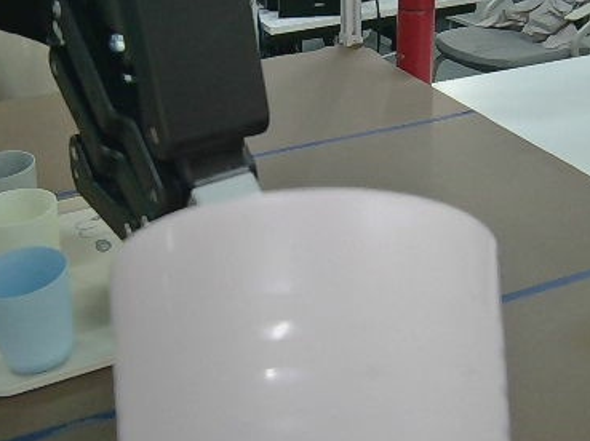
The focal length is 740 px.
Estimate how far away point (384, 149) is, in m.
0.97
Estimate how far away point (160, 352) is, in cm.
13.8
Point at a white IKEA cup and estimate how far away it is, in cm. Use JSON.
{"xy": [312, 368], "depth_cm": 12.9}
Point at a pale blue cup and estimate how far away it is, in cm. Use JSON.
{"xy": [31, 328], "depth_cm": 57.5}
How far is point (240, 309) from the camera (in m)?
0.13
